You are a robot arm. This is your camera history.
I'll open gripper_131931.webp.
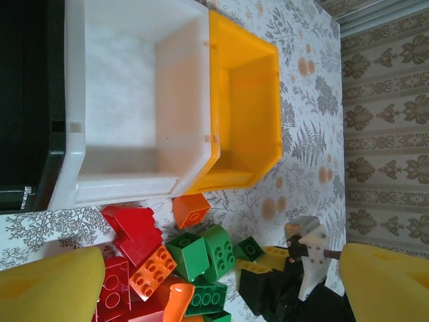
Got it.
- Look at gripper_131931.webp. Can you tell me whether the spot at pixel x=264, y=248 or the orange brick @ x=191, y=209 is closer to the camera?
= orange brick @ x=191, y=209
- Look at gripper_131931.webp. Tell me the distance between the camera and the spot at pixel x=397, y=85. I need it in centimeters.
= 63.7
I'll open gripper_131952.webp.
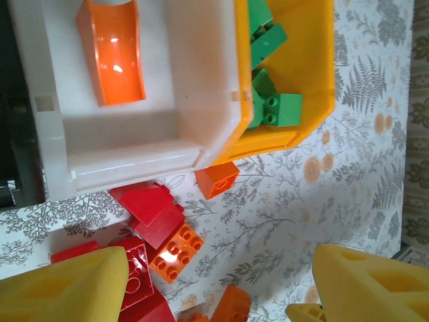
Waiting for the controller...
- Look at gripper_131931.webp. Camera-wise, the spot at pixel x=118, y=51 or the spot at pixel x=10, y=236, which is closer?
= spot at pixel x=10, y=236
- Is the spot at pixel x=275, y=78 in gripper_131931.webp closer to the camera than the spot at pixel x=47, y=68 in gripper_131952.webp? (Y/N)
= N
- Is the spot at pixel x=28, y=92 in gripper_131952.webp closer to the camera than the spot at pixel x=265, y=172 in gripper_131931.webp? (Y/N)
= Y
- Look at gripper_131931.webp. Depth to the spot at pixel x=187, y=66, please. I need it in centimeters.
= 25.5
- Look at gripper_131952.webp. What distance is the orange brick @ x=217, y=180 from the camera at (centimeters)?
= 23.7
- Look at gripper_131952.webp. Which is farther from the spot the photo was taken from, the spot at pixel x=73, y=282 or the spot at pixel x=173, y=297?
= spot at pixel x=173, y=297
